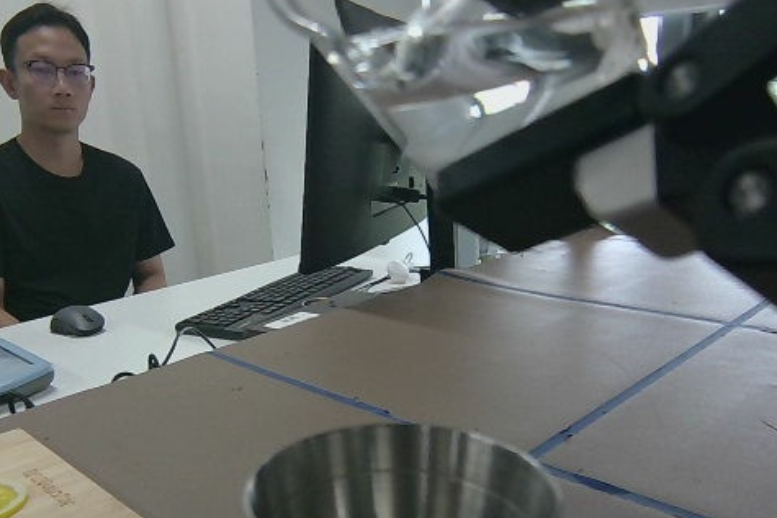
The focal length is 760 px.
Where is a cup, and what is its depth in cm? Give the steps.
Pixel: (476, 38)
Opposite edges: (329, 58), (643, 58)
Size in pixels = 643 - 329 = 314 px
Physical size ≈ 4.3 cm
Distance = focal length * physical size / size in pixels = 760 * 4.3 / 314 = 10.4 cm
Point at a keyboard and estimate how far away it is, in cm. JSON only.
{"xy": [244, 308], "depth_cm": 130.6}
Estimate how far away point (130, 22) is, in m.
2.501
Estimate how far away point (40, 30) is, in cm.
155.7
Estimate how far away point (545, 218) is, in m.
0.119
